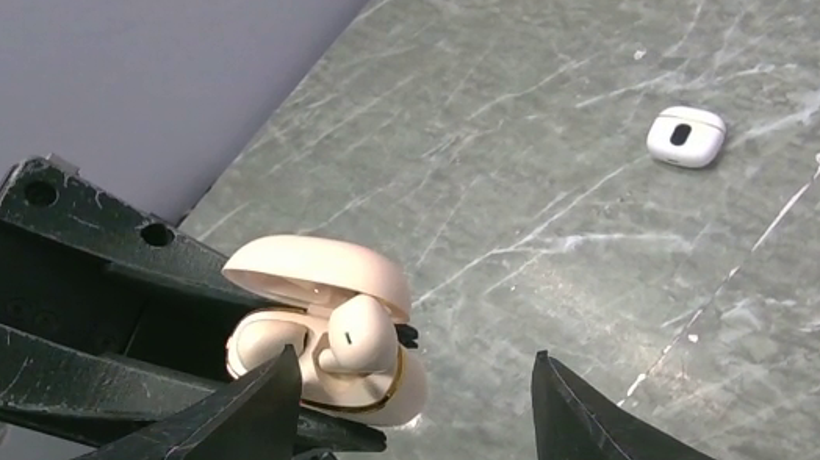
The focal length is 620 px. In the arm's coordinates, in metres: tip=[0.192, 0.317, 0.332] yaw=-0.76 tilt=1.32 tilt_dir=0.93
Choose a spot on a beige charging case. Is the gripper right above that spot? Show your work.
Beige charging case: pixel (307, 273)
Going straight down, the gripper lands at: (413, 368)
Gap right in the picture ≈ -0.017 m
Gap up in the picture ≈ 0.020 m
Picture right, in the arm's axes = (cos(yaw), sin(yaw)) = (cos(-0.76), sin(-0.76)) = (0.725, -0.689)
Picture up, in the arm's axes = (-sin(yaw), cos(yaw)) = (0.689, 0.725)
Move = gap right × picture right + gap up × picture up = -0.017 × (0.725, -0.689) + 0.020 × (0.689, 0.725) = (0.001, 0.026) m
Goal = tip + move = (0.192, 0.317) + (0.001, 0.026) = (0.193, 0.343) m
Length of the move = √(0.001² + 0.026²) = 0.026 m
Lined up (within 0.02 m)? 0.026 ≥ 0.02, so no
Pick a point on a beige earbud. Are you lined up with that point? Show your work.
Beige earbud: pixel (359, 330)
Going straight down, the gripper lands at: (413, 368)
Gap right in the picture ≈ -0.003 m
Gap up in the picture ≈ 0.003 m
Picture right, in the arm's axes = (cos(yaw), sin(yaw)) = (cos(-0.76), sin(-0.76)) = (0.725, -0.689)
Picture up, in the arm's axes = (-sin(yaw), cos(yaw)) = (0.689, 0.725)
Move = gap right × picture right + gap up × picture up = -0.003 × (0.725, -0.689) + 0.003 × (0.689, 0.725) = (0.000, 0.004) m
Goal = tip + move = (0.192, 0.317) + (0.000, 0.004) = (0.192, 0.321) m
Length of the move = √(0.000² + 0.004²) = 0.004 m
Lined up (within 0.02 m)? 0.004 < 0.02, so yes
